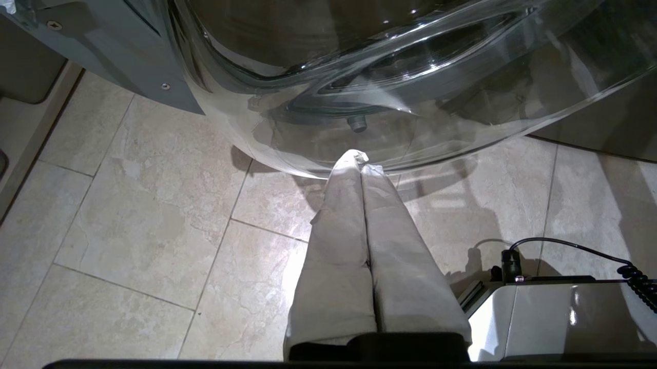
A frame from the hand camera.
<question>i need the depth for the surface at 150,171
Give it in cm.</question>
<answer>I'd say 77 centimetres.</answer>
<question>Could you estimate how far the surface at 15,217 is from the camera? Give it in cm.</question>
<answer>75 centimetres, roughly.</answer>
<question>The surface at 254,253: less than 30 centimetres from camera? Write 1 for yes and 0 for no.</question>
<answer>0</answer>
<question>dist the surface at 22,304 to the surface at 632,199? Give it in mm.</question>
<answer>1354 millimetres or so.</answer>
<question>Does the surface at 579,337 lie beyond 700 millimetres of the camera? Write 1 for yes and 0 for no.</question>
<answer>0</answer>
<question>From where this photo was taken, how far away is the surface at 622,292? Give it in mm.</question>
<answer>Estimated at 464 millimetres.</answer>
